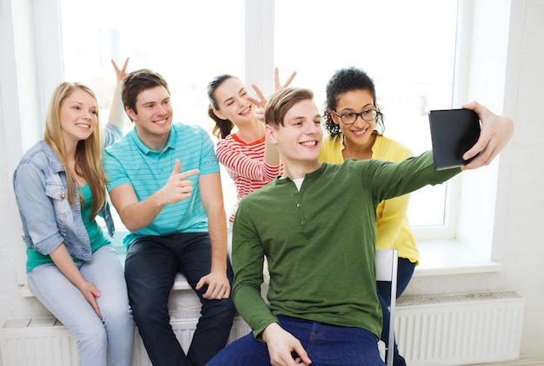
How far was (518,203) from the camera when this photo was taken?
7.57 feet

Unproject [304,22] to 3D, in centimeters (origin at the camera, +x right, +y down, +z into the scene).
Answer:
(15, -76, 235)

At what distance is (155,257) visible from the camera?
6.40 ft

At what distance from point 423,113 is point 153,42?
54.1 inches

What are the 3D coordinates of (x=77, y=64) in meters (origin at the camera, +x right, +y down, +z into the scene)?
(-0.87, -0.53, 2.24)

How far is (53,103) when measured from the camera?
5.99 feet

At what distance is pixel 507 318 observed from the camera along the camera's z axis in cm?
225

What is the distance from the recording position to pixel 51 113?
1.83 m

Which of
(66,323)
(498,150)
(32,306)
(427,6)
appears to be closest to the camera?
(498,150)

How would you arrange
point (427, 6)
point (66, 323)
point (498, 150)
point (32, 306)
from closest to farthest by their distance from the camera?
1. point (498, 150)
2. point (66, 323)
3. point (32, 306)
4. point (427, 6)

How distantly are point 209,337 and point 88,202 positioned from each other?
2.27ft

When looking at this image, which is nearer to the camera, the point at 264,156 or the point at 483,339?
the point at 264,156

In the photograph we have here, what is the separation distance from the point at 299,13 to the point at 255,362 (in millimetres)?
1602

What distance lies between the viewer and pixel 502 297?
228 centimetres

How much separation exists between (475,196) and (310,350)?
1.43 meters

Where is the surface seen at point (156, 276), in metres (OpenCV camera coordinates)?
(-0.44, 0.35, 1.89)

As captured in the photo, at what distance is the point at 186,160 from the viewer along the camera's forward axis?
2.03 m

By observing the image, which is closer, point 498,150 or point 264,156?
point 498,150

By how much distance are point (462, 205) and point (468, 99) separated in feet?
1.78

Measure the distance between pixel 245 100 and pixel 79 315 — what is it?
1032 mm

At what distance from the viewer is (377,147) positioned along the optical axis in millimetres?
1889

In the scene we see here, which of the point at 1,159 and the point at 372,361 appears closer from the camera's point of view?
the point at 372,361

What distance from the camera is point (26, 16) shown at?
2084 millimetres
